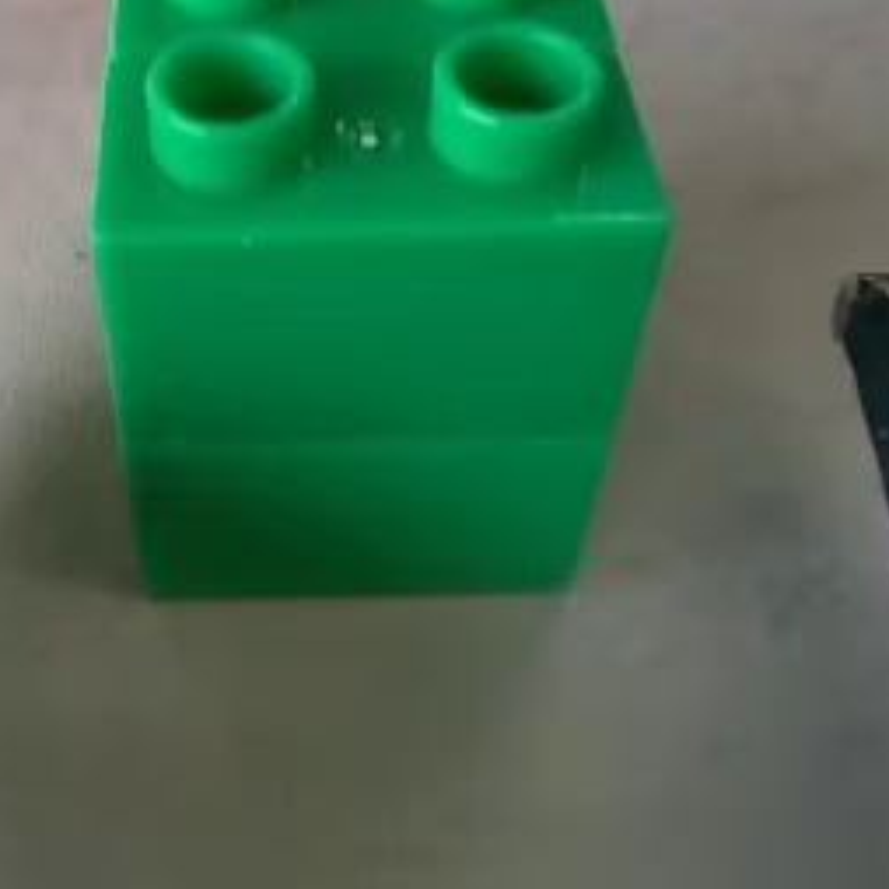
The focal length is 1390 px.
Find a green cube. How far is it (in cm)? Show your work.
Location: (386, 215)
Endpoints: (95, 240), (666, 232)
Span in pixels = √((666 - 95)² + (240 - 232)²) = 571 px
Actual span ≈ 3.3 cm
Distance = focal length · actual span / span in pixels = 1390 · 3.3 / 571 = 8.0 cm
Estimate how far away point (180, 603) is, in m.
0.103
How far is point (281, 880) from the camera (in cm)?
8.9
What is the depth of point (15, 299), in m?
0.122
